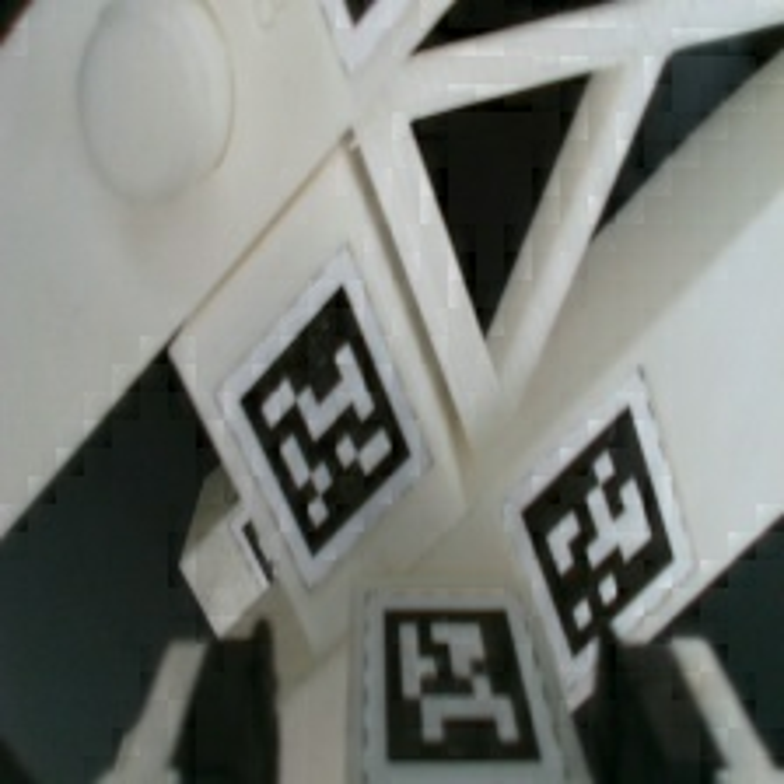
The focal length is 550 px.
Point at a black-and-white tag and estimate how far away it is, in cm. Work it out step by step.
Location: (320, 411)
Opposite edges: (248, 455), (395, 383)
Size in pixels = sqrt((395 - 248)^2 + (455 - 383)^2) = 164 px
Actual size: about 2.6 cm
Depth = focal length * actual size / size in pixels = 550 * 2.6 / 164 = 8.7 cm
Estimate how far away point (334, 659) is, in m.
0.100
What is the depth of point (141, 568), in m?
0.204
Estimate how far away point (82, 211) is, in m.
0.082
